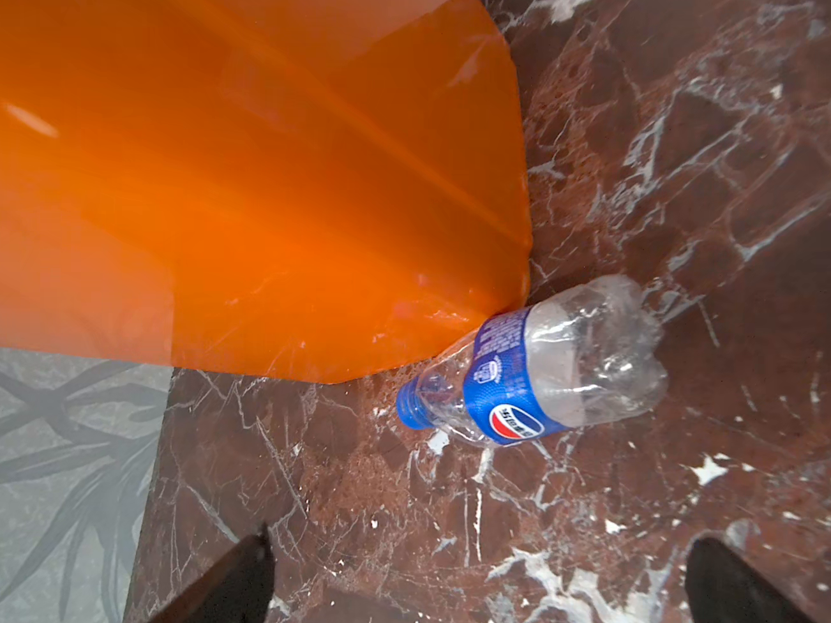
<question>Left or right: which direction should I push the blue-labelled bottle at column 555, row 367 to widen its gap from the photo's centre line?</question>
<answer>right</answer>
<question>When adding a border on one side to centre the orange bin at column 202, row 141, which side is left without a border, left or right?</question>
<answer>right</answer>
